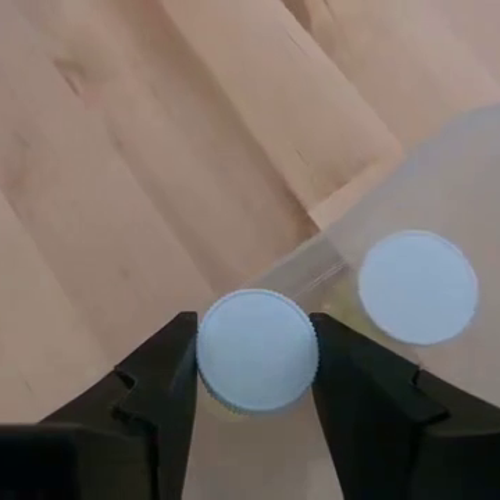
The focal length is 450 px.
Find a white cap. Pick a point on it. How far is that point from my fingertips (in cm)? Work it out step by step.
Where the fingertips would meet: pixel (260, 328), depth ≈ 10.9 cm
White cap: pixel (256, 339), depth ≈ 9.3 cm
Forward = object depth - fingertip depth = 9.3 - 10.9 = -1.6 cm
Right of the fingertips ≈ -0.2 cm
Down from the fingertips ≈ 0.0 cm
Straight-line distance = √(forward² + right² + down²) = √((-1.6)² + (-0.2)² + 0.0²) = 1.6 cm
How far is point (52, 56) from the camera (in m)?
0.190
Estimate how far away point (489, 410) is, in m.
0.062
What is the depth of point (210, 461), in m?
0.157
